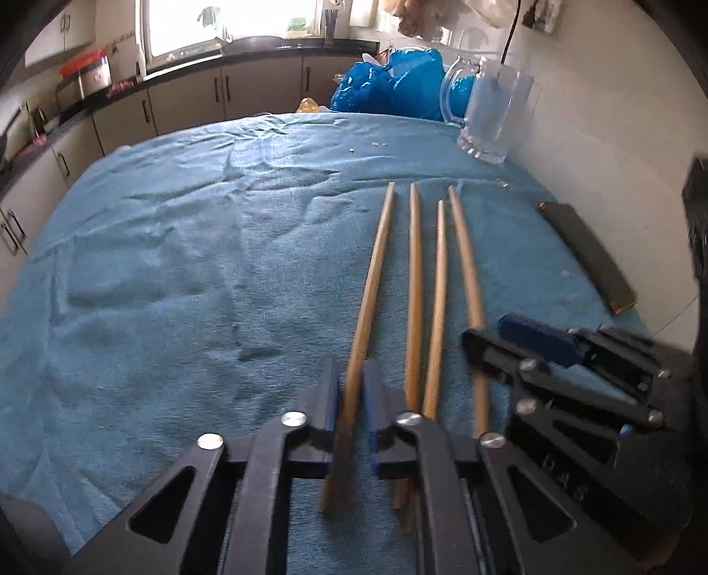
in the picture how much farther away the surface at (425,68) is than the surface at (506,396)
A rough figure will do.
approximately 0.28 m
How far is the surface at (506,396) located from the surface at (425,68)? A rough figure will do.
approximately 0.60 m
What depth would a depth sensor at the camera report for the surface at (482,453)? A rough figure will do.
approximately 0.06 m
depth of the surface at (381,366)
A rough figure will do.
approximately 0.13 m
